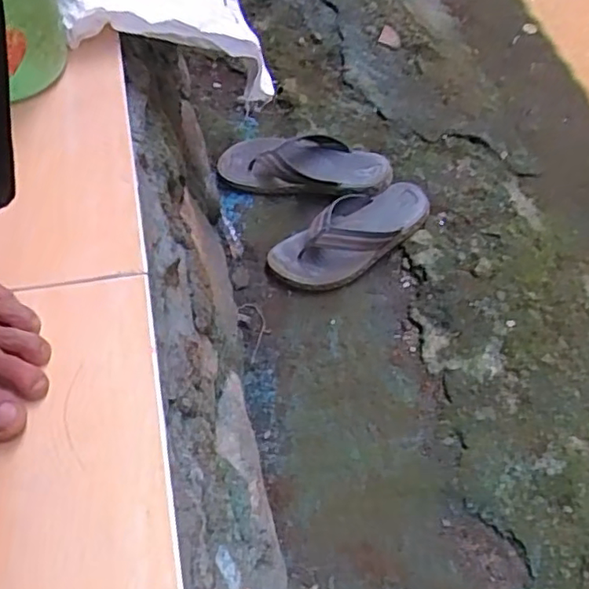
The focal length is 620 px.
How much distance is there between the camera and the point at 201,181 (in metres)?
0.965

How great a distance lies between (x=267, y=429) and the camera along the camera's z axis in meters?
0.849

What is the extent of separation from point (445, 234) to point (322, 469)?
0.444 m

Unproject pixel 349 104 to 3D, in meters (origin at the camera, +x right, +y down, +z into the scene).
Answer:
(0.104, -0.361, 1.187)

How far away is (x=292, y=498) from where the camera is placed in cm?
79.7

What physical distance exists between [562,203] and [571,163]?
104 mm

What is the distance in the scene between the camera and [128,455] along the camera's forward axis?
38.5cm

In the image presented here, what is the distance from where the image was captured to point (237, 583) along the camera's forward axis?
48.1 cm

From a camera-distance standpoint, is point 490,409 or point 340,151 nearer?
point 490,409

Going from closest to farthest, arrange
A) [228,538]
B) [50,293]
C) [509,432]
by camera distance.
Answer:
[50,293] → [228,538] → [509,432]

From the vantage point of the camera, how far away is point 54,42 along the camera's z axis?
535mm

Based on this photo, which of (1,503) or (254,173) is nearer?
(1,503)

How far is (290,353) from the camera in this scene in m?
0.906

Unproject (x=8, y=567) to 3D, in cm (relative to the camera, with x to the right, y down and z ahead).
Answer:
(-16.2, 15.4, 35.3)

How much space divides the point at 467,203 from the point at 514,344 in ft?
0.904

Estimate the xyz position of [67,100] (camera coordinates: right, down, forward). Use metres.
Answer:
(-0.209, -0.178, 0.573)

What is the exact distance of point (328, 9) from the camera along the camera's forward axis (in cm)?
134.9

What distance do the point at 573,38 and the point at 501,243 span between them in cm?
70.3

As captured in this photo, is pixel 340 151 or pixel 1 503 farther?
pixel 340 151

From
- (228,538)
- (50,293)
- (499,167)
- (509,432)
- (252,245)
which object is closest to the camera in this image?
(50,293)

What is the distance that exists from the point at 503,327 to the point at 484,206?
24.3 centimetres

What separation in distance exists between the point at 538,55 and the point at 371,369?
0.867m

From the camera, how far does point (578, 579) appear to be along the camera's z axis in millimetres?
761
